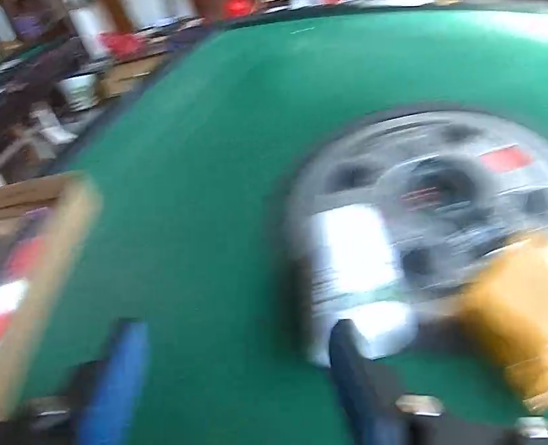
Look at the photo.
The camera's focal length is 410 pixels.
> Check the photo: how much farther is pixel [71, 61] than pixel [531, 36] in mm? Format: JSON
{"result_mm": 1237}
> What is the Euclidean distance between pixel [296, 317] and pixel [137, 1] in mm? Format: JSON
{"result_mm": 2963}
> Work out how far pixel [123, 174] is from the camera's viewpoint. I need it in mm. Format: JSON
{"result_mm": 382}
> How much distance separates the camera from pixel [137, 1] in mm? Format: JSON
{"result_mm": 2492}
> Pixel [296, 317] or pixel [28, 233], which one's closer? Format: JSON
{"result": "pixel [296, 317]"}
